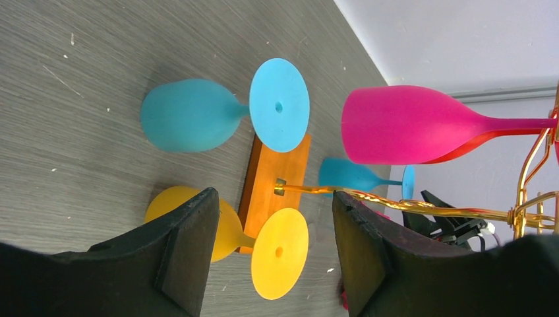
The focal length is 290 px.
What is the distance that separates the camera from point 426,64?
77.4cm

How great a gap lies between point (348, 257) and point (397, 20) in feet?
2.269

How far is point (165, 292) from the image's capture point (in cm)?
7.9

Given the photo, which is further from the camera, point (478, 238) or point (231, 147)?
point (478, 238)

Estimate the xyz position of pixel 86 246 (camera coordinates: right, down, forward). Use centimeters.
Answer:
(-18.5, 8.2, 27.0)

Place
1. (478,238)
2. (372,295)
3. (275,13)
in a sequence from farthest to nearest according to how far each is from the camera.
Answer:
1. (478,238)
2. (275,13)
3. (372,295)

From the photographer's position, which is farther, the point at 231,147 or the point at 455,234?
the point at 455,234

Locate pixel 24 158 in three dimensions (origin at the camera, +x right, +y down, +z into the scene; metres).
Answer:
(-0.211, -0.002, 0.234)

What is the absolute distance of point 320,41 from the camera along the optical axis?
571 mm

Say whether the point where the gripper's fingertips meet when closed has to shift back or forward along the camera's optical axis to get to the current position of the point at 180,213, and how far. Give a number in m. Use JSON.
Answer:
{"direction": "back", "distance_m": 0.043}

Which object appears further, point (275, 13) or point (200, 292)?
point (275, 13)

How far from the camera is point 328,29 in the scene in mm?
593

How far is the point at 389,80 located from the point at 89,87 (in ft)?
2.708

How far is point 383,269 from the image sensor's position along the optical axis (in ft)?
0.249

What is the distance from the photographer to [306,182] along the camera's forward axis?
1.798 ft

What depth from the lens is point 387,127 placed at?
25.6 cm

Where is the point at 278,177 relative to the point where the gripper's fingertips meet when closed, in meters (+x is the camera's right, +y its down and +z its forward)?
(0.001, 0.010, 0.304)

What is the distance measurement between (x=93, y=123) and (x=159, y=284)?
253mm

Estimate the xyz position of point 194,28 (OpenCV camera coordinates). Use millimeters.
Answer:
(-105, -163, 351)

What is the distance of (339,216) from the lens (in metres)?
0.129

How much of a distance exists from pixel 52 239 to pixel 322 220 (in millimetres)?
459

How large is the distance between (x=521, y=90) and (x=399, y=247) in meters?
0.967

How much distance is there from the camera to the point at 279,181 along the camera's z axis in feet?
1.489

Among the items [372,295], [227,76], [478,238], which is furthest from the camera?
[478,238]

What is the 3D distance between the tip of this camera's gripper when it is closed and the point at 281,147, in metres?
0.086

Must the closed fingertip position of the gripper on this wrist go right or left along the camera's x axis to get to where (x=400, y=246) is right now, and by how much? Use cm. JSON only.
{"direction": "right", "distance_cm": 3.4}

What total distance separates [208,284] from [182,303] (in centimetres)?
31.8
